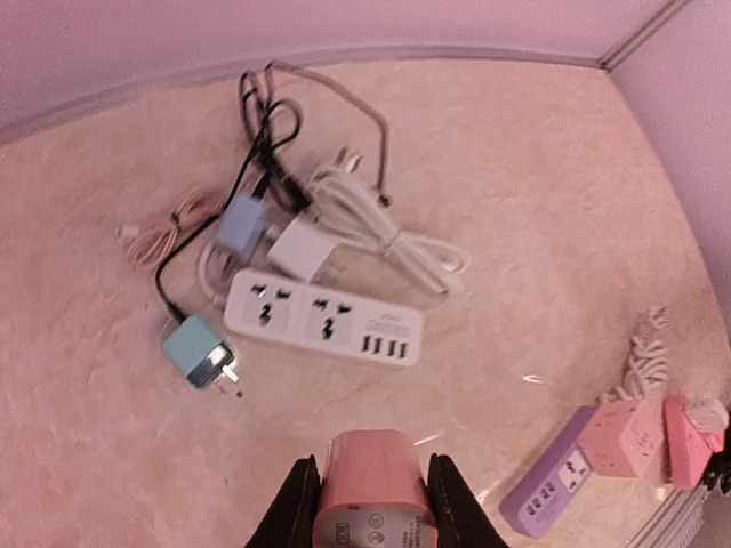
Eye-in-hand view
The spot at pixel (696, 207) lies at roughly 618 mm from the camera.
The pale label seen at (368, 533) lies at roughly 68 mm from the camera.
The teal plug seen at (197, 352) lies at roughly 295 mm from the camera.
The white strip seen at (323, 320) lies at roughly 333 mm from the camera.
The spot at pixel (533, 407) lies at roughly 403 mm from the camera.
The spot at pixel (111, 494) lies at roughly 256 mm from the camera.
